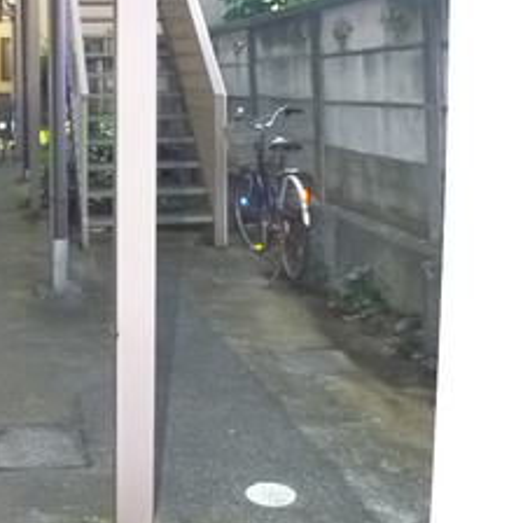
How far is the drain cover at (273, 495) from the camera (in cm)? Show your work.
Opposite edges: (244, 494), (296, 494)
Actual size ≈ 15.7 cm
Apparent size = 296 - 244 = 52 px
Focal length ≈ 1130 px
Distance from the camera = focal length × actual size / apparent size = 1130 × 15.7 / 52 = 341.2 cm
